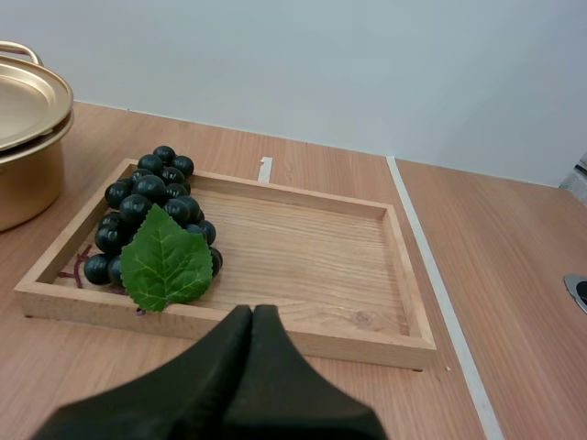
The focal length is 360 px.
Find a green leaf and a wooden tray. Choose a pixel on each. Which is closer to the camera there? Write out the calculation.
Green leaf: at (165, 265), depth ≈ 21.3 cm
Wooden tray: at (302, 244), depth ≈ 30.8 cm
Comparison: 21.3 < 30.8
Closer to the camera: green leaf
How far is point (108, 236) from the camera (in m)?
0.224
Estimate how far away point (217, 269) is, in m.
0.254
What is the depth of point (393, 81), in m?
0.428
